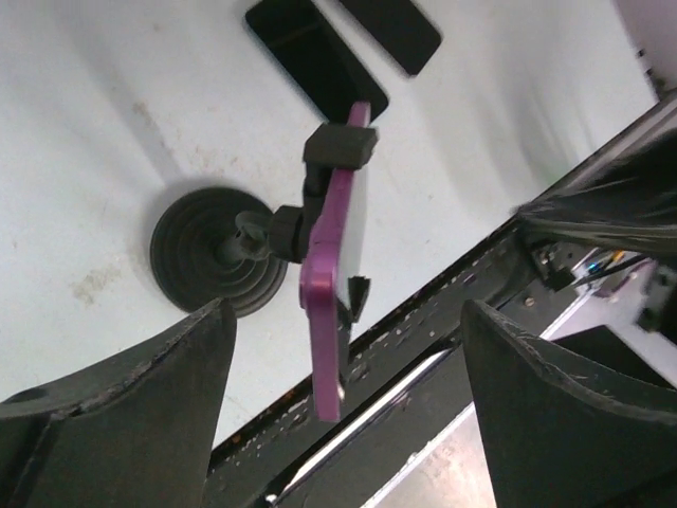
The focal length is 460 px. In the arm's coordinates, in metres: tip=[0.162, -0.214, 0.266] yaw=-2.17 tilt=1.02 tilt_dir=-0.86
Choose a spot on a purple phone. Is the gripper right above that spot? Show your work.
Purple phone: at (337, 230)
Going straight down, the gripper lands at: (344, 309)
Gap right in the image: about -0.008 m
Gap up in the image: about 0.024 m
Image right, in the arm's axes = (cos(yaw), sin(yaw)) = (cos(-2.17), sin(-2.17)) = (-0.564, -0.826)
Image up, in the arm's axes = (-sin(yaw), cos(yaw)) = (0.826, -0.564)
Move = gap right * image right + gap up * image up = -0.008 * (-0.564, -0.826) + 0.024 * (0.826, -0.564) = (0.024, -0.007) m
New position = tip + move = (0.162, -0.214) + (0.024, -0.007) = (0.186, -0.221) m
Distance to move = sqrt(0.024^2 + (-0.007)^2) = 0.025 m
Lined up (within 0.02 m)? 0.025 >= 0.02, so no
